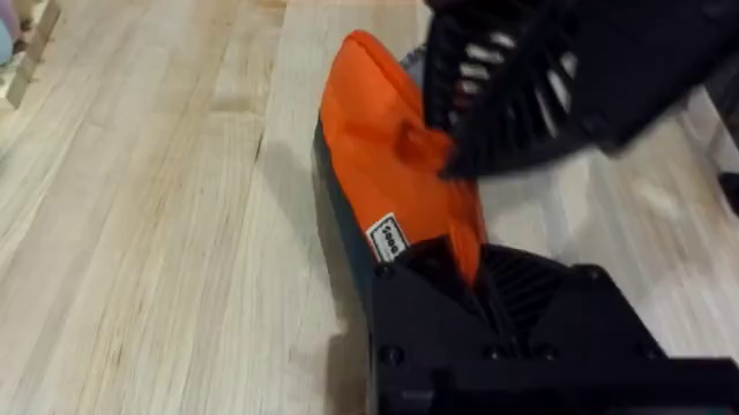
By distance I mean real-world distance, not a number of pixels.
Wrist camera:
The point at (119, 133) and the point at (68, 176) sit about 2in from each other.
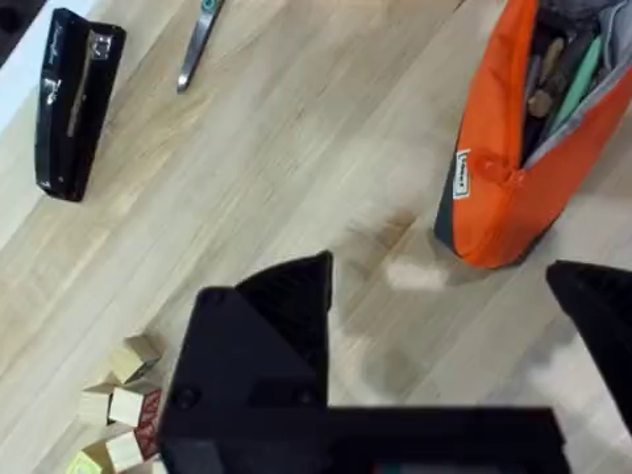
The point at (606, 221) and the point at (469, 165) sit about 5in from each other.
